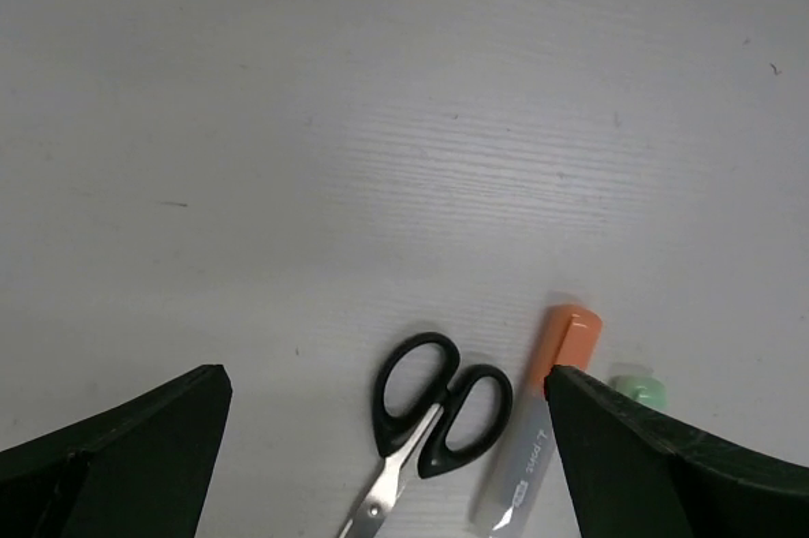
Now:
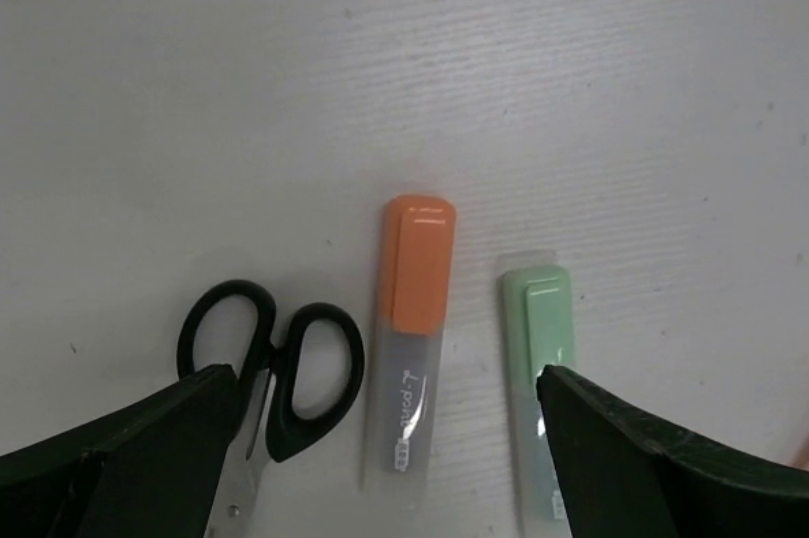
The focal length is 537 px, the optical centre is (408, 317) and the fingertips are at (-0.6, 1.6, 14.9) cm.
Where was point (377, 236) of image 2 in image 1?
[539, 327]
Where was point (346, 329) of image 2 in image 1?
[505, 389]
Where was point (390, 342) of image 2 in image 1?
[535, 405]
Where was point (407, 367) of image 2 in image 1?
[542, 427]
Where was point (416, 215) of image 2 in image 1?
[578, 320]
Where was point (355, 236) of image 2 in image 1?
[525, 323]
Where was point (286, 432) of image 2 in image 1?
[435, 456]
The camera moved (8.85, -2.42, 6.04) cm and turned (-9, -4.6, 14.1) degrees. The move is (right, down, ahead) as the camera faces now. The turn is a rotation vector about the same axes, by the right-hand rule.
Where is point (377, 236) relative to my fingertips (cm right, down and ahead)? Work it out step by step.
In image 1: (539, 327)
Lens distortion: small
With the camera's turn undone = (539, 327) rotated by (9, 4.6, -14.1) degrees = (575, 203)
Disparity in x = 575 - 377 = 198 px
Pixels from centre = 575 - 408 = 167 px
Depth = (focal length · move right - pixels from centre · move ahead) / disparity = (537 · 8.85 - 167 · 6.04) / 198 = (4752.45 - 1008.68) / 198 = 3743.77 / 198 = 18.9 cm
Right of the camera = (x - centre x) · depth / focal length = (377 - 408) · 18.9 / 537 = -1.1 cm
Down from the camera = (y - centre y) · depth / focal length = (236 - 317) · 18.9 / 537 = -2.9 cm
Offset = (right, down, depth) - fingertips = (-1.1, -2.9, 18.9) - (-0.6, 1.6, 14.9) = (-0.5, -4.5, 4.0) cm
Between the fingers? no
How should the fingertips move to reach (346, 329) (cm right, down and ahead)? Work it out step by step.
In image 1: (505, 389)
Lens distortion: small
With the camera's turn undone = (505, 389) rotated by (9, 4.6, -14.1) degrees = (554, 274)
Disparity in x = 554 - 346 = 208 px
Pixels from centre = 554 - 408 = 146 px
Depth = (focal length · move right - pixels from centre · move ahead) / disparity = (537 · 8.85 - 146 · 6.04) / 208 = (4752.45 - 881.84) / 208 = 3870.61 / 208 = 18.6 cm
Right of the camera = (x - centre x) · depth / focal length = (346 - 408) · 18.6 / 537 = -2.1 cm
Down from the camera = (y - centre y) · depth / focal length = (329 - 317) · 18.6 / 537 = 0.4 cm
Offset = (right, down, depth) - fingertips = (-2.1, 0.4, 18.6) - (-0.6, 1.6, 14.9) = (-1.5, -1.2, 3.7) cm
Between the fingers? no
